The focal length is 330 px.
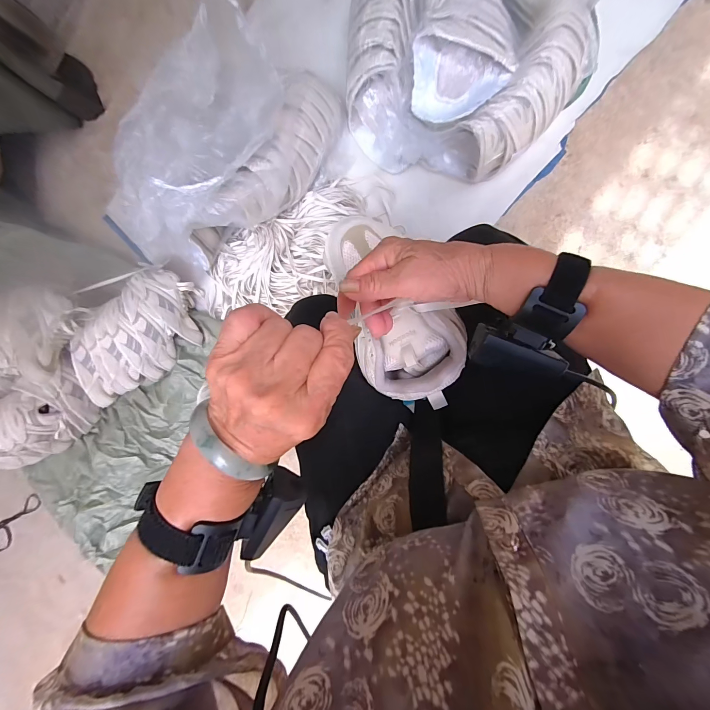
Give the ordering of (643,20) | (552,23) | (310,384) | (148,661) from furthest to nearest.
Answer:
(643,20) → (552,23) → (148,661) → (310,384)

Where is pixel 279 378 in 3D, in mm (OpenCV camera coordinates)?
(-40, 12, 176)

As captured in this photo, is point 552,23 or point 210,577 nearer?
point 210,577

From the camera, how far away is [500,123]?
583mm

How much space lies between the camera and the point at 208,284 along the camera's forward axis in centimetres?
84.9

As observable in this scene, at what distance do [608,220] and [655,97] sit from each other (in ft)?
0.956

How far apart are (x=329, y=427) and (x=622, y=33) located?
3.436 ft

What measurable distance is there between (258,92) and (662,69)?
0.853m

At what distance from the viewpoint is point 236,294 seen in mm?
783

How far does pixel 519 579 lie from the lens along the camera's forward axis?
16.7 centimetres

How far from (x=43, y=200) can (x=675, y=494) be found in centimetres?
142.6

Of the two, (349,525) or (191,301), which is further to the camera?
(191,301)

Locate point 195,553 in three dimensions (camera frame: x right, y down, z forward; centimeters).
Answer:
(-9.8, 12.1, 20.9)

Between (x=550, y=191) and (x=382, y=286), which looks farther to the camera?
(x=550, y=191)

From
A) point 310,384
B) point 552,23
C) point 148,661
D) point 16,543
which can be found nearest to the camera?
point 310,384

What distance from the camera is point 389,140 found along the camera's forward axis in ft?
2.172

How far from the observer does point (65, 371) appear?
80.3 centimetres

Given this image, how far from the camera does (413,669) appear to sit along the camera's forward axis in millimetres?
163

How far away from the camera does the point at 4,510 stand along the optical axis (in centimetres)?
100.3

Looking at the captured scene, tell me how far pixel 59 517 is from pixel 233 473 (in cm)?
106.3

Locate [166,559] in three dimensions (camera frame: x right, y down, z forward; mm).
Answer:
(-115, 124, 208)

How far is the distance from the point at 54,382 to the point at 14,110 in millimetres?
676

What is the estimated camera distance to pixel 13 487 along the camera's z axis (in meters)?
0.964
